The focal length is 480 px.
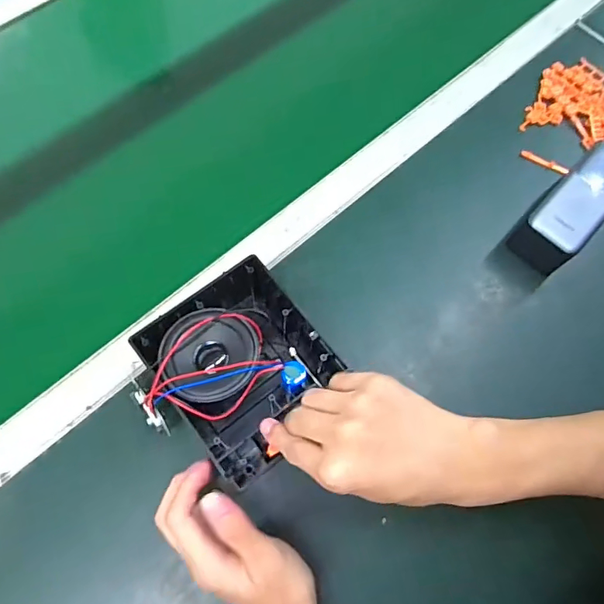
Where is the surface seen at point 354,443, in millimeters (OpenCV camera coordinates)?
(30, 80, 270)

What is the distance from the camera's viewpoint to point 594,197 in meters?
0.444

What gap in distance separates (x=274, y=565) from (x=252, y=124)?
1.987 feet

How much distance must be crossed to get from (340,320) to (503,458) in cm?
20.4

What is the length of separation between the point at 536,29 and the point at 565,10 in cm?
5.5

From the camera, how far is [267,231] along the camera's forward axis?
1.593 feet

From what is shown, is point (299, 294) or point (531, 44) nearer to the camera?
point (299, 294)

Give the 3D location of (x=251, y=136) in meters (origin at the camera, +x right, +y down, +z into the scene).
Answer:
(-0.076, -0.248, 0.728)

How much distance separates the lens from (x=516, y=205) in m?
0.493

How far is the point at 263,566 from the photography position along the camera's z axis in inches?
11.89

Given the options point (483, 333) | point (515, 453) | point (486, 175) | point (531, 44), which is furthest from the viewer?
point (531, 44)

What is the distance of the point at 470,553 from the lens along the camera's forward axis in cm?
41.7

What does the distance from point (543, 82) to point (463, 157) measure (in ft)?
0.510

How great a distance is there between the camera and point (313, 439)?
294 mm

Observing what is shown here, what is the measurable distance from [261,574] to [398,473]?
11.5cm

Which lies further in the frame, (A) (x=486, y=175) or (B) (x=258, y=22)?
(B) (x=258, y=22)

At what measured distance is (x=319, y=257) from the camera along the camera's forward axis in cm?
46.3

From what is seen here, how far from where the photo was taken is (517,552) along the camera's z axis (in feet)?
1.310

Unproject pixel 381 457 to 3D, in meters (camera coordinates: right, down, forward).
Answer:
(0.046, 0.089, 0.272)

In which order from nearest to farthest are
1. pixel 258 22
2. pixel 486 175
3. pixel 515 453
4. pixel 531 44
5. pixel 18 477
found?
pixel 515 453
pixel 18 477
pixel 486 175
pixel 531 44
pixel 258 22

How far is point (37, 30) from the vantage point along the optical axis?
68.7 centimetres

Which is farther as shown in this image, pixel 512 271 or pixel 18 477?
pixel 512 271
